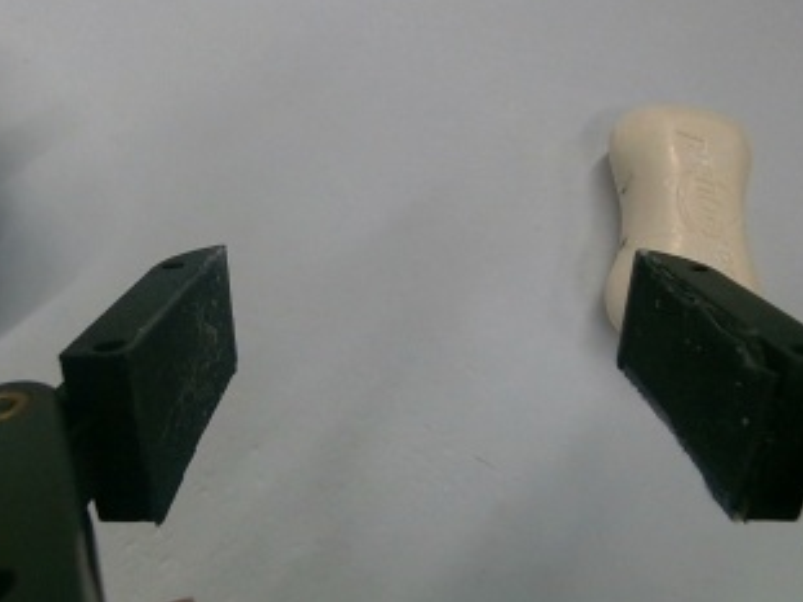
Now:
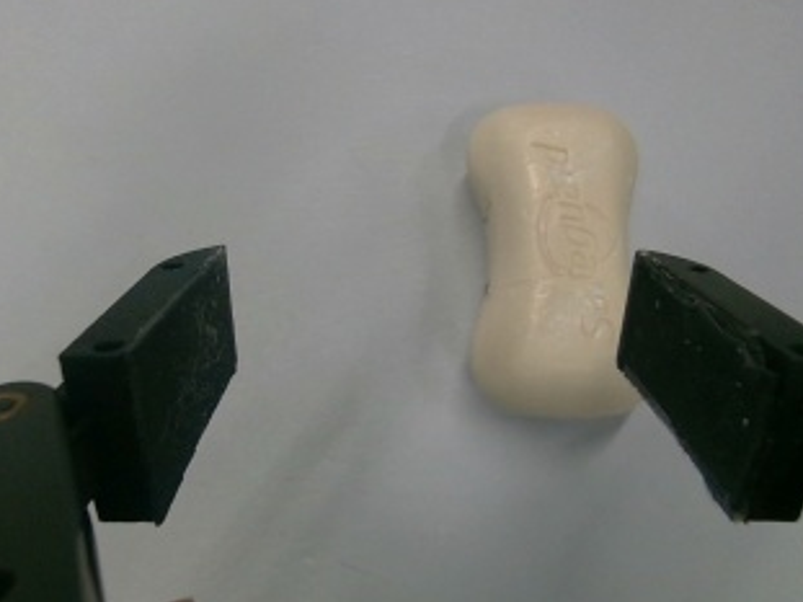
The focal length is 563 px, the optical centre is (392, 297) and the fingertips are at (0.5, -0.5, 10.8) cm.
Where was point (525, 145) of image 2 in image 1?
[668, 131]
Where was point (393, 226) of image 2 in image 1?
[538, 190]
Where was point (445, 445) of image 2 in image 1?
[571, 373]
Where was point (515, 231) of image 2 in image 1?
[655, 196]
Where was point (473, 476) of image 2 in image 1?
[593, 401]
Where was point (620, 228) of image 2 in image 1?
[741, 205]
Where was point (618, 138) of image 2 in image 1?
[742, 137]
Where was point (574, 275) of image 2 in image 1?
[706, 234]
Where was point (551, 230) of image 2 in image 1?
[689, 197]
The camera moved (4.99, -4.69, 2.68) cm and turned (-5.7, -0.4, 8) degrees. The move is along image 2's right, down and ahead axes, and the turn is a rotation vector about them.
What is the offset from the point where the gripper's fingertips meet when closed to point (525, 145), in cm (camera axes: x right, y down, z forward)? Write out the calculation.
Match in image 1: (668, 131)
Lens distortion: small
Corrected for the turn = (668, 131) rotated by (5.7, 0.4, -8) degrees = (653, 28)
Parallax in x = 653 - 525 = 128 px
Pixels from centre = 653 - 392 = 261 px
Depth = (focal length * move right - pixels from centre * move ahead) / parallax = (563 * 4.99 - 261 * 2.68) / 128 = (2809.37 - 699.48) / 128 = 2109.89 / 128 = 16.5 cm
Right of the camera = (x - centre x) * depth / focal length = (525 - 392) * 16.5 / 563 = 3.9 cm
Down from the camera = (y - centre y) * depth / focal length = (145 - 297) * 16.5 / 563 = -4.5 cm
Offset = (right, down, depth) - fingertips = (3.9, -4.5, 16.5) - (0.5, -0.5, 10.8) = (3.4, -4.0, 5.7) cm
Would the fingertips close on that exact spot? no
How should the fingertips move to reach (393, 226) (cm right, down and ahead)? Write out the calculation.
Match in image 1: (538, 190)
Lens distortion: small
Corrected for the turn = (538, 190) rotated by (5.7, 0.4, -8) degrees = (525, 110)
Parallax in x = 525 - 393 = 132 px
Pixels from centre = 525 - 392 = 133 px
Depth = (focal length * move right - pixels from centre * move ahead) / parallax = (563 * 4.99 - 133 * 2.68) / 132 = (2809.37 - 356.44) / 132 = 2452.93 / 132 = 18.6 cm
Right of the camera = (x - centre x) * depth / focal length = (393 - 392) * 18.6 / 563 = 0.0 cm
Down from the camera = (y - centre y) * depth / focal length = (226 - 297) * 18.6 / 563 = -2.3 cm
Offset = (right, down, depth) - fingertips = (0.0, -2.3, 18.6) - (0.5, -0.5, 10.8) = (-0.5, -1.8, 7.8) cm
Would the fingertips close on that exact spot? no
